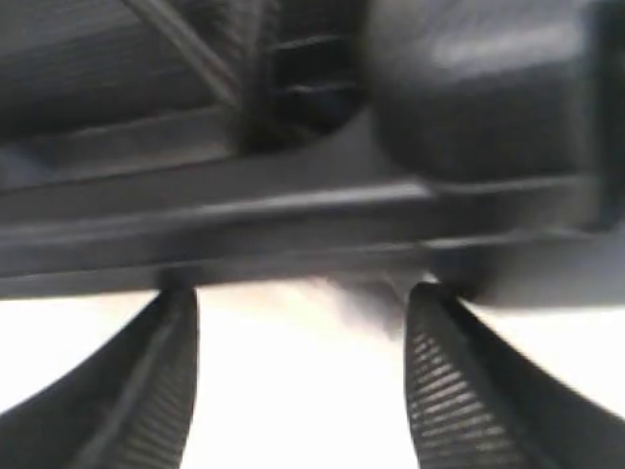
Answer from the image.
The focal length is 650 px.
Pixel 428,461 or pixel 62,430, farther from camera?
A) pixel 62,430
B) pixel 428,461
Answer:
B
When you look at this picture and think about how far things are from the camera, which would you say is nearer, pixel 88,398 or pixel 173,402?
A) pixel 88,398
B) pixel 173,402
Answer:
A
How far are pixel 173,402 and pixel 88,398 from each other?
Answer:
22 millimetres.
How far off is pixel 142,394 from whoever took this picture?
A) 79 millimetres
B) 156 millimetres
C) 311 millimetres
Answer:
A
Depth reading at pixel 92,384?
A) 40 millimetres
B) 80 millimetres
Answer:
B
